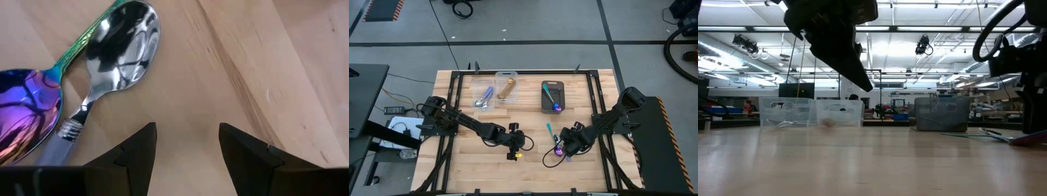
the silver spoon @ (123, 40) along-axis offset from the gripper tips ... 0.5 inches
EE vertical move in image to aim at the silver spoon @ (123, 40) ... up
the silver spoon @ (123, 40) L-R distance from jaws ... 1.6 inches left
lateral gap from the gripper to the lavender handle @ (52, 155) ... 3.1 inches left
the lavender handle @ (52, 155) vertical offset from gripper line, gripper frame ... 0.3 inches down
